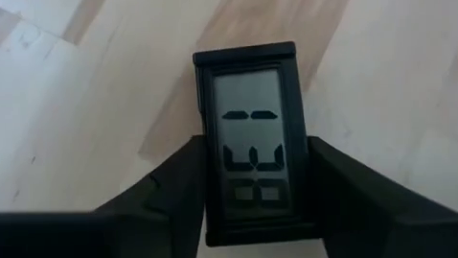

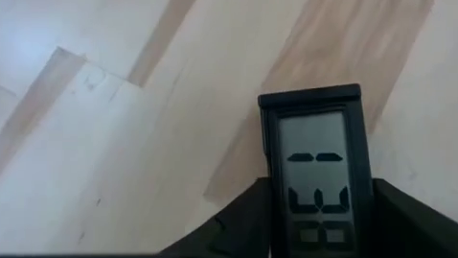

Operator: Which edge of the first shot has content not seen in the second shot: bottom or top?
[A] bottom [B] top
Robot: A
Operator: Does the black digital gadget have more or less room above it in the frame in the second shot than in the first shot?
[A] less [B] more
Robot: B
